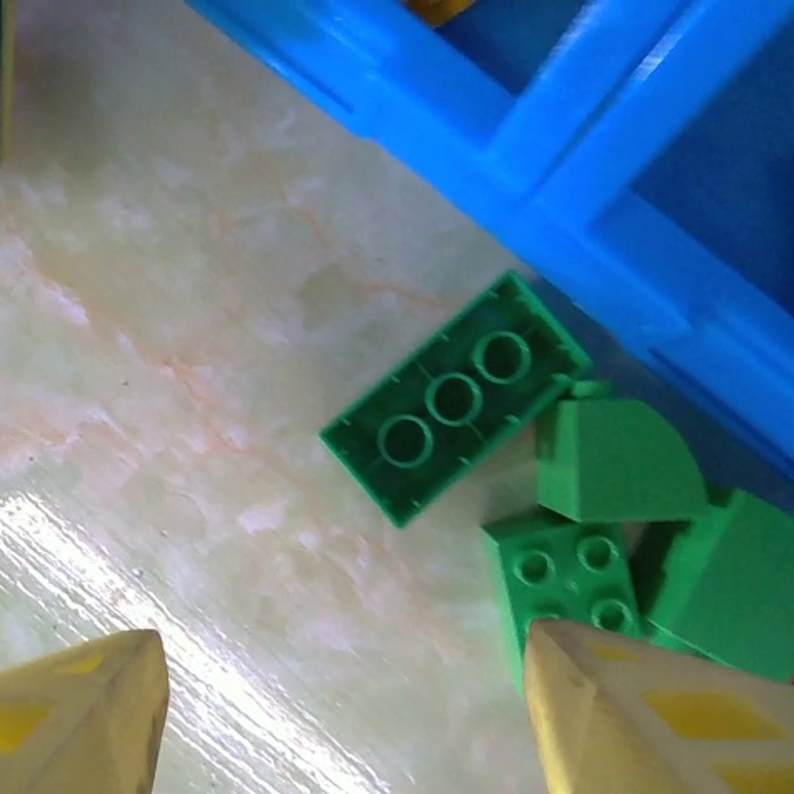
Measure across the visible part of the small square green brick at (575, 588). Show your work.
Physical span: about 3.3 cm
Opposite edges: (502, 604), (629, 578)
Span in pixels = sqrt((629 - 502)^2 + (604 - 578)^2) = 130 px
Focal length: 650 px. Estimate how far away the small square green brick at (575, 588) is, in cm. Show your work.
Depth = focal length * physical span / span in pixels = 650 * 3.3 / 130 = 16.5 cm
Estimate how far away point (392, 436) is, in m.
0.165
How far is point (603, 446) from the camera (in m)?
0.152
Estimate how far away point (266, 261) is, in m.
0.185
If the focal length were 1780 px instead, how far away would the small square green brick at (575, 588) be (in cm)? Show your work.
Depth = focal length * physical span / span in pixels = 1780 * 3.3 / 130 = 45.2 cm
